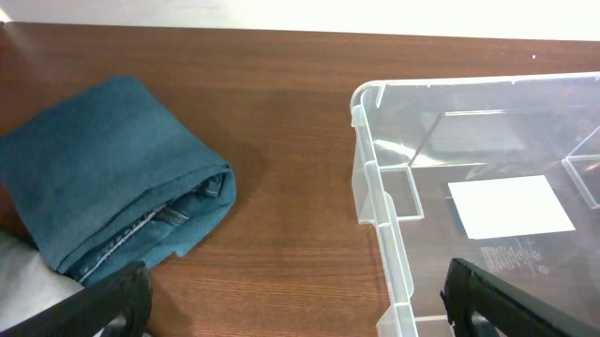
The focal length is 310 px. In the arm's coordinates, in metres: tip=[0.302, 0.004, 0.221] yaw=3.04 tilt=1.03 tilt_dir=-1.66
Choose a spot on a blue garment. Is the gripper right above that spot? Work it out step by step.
Blue garment: at (122, 186)
Where the gripper would land: (299, 335)
Offset right in the image ≈ -0.181 m
Offset up in the image ≈ 0.125 m
Image right, in the arm's axes = (cos(yaw), sin(yaw)) = (cos(3.04), sin(3.04)) = (-0.995, 0.101)
Image up, in the arm's axes = (-sin(yaw), cos(yaw)) = (-0.101, -0.995)
Move = offset right * image right + offset up * image up = -0.181 * (-0.995, 0.101) + 0.125 * (-0.101, -0.995) = (0.167, -0.143) m
New position = tip + move = (0.302, 0.004) + (0.167, -0.143) = (0.469, -0.139) m
Distance to move = sqrt(0.167^2 + (-0.143)^2) = 0.220 m
Lined up (within 0.02 m)? 0.220 >= 0.02, so no
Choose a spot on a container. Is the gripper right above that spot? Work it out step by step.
Container: at (451, 130)
Where the gripper would land: (299, 335)
Offset right in the image ≈ 0.164 m
Offset up in the image ≈ 0.195 m
Image right, in the arm's axes = (cos(yaw), sin(yaw)) = (cos(3.04), sin(3.04)) = (-0.995, 0.101)
Image up, in the arm's axes = (-sin(yaw), cos(yaw)) = (-0.101, -0.995)
Move = offset right * image right + offset up * image up = 0.164 * (-0.995, 0.101) + 0.195 * (-0.101, -0.995) = (-0.183, -0.177) m
New position = tip + move = (0.302, 0.004) + (-0.183, -0.177) = (0.119, -0.173) m
Distance to move = sqrt((-0.183)^2 + (-0.177)^2) = 0.255 m
Lined up (within 0.02 m)? 0.255 >= 0.02, so no
